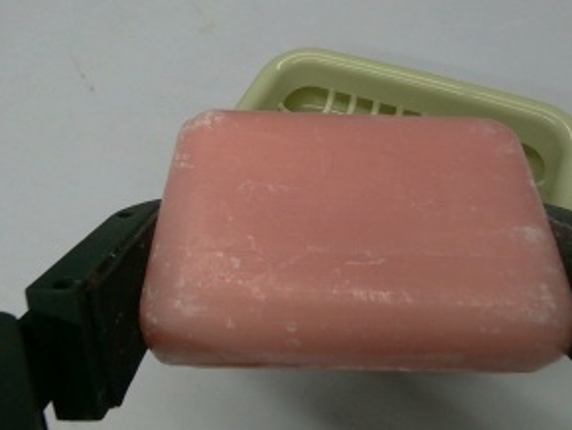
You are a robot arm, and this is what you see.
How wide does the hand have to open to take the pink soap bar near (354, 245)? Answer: 4.8 centimetres
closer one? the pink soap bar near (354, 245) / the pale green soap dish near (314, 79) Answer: The pink soap bar
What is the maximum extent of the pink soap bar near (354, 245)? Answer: 6.9 centimetres
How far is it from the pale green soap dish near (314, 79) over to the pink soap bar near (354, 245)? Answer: 12.2 centimetres
